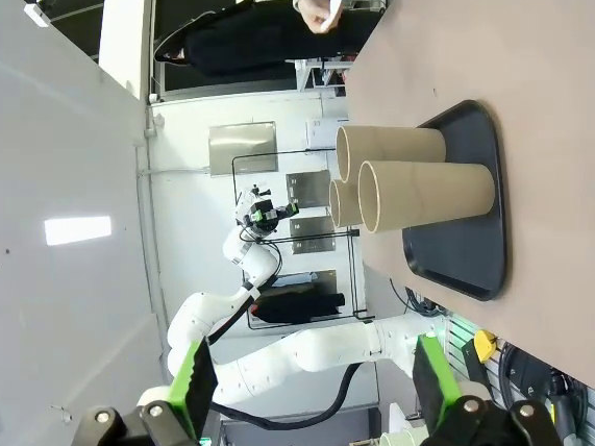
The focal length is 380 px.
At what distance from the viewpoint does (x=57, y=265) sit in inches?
94.10

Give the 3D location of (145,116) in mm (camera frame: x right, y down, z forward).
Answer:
(-1975, -1398, 4548)

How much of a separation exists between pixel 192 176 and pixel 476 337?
4302 millimetres

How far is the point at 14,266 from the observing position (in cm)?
186.3

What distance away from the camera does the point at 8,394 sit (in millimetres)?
1557

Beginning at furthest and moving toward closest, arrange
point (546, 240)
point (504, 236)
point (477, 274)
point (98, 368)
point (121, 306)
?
point (121, 306)
point (98, 368)
point (477, 274)
point (504, 236)
point (546, 240)

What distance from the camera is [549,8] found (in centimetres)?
26.9

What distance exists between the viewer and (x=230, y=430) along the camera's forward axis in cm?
428.4

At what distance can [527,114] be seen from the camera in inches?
13.54

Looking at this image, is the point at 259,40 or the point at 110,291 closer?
the point at 259,40

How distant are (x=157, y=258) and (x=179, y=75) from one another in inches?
96.49

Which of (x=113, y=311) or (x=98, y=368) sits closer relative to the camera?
(x=98, y=368)

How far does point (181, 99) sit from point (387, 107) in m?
4.42

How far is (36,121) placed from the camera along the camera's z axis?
216.4 cm

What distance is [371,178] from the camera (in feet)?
1.54

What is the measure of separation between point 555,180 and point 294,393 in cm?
458.4

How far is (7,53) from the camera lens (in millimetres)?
1713

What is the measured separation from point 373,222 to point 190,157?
4.43 m

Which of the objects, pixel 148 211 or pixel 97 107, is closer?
pixel 97 107

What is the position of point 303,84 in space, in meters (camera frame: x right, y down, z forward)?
(0.065, -1.546, 4.071)

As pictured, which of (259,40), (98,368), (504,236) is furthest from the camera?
(98,368)

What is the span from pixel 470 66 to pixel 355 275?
158.80 inches

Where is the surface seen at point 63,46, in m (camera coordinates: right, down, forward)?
(-1.884, -1.437, 2.411)
